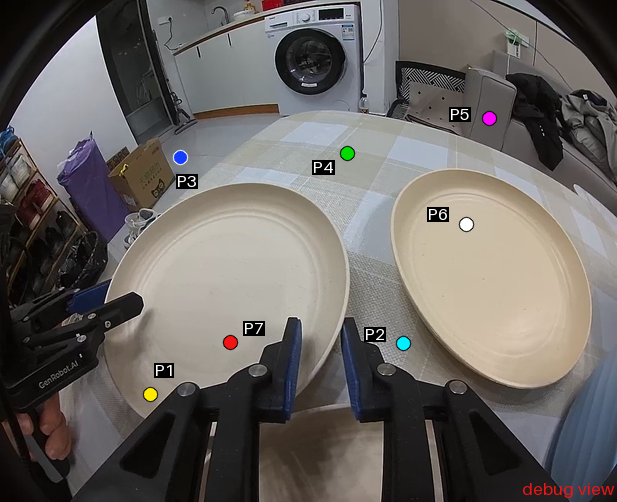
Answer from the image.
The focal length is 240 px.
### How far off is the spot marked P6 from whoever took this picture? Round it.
17 cm

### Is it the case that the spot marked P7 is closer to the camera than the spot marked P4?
Yep

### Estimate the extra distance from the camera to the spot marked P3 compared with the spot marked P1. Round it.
136 cm

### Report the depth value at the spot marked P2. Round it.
14 cm

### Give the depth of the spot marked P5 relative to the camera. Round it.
81 cm

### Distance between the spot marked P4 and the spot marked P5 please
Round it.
120 cm

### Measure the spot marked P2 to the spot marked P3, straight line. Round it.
198 cm

